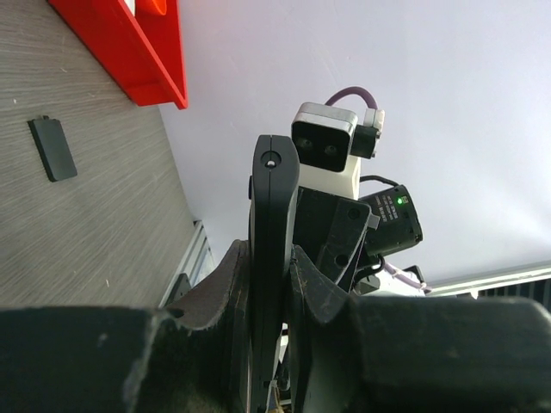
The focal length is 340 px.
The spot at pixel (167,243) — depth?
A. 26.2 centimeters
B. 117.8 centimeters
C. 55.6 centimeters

C

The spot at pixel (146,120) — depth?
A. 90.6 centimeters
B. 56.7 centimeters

B

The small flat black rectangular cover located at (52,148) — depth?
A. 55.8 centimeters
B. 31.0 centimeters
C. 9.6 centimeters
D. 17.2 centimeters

B

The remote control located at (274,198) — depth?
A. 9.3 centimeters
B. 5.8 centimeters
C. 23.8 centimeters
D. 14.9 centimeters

A

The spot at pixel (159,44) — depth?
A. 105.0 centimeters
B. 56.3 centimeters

B

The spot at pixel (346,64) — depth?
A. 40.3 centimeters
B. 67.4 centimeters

B

